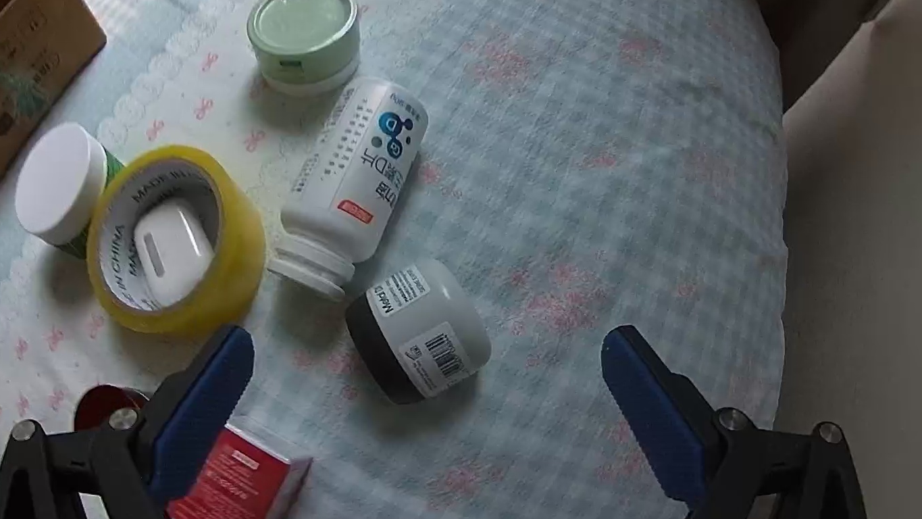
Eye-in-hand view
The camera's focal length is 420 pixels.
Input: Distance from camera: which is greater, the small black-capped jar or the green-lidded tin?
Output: the green-lidded tin
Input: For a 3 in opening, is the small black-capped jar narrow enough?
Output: yes
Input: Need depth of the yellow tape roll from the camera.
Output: 7.5 in
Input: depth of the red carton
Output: 4.9 in
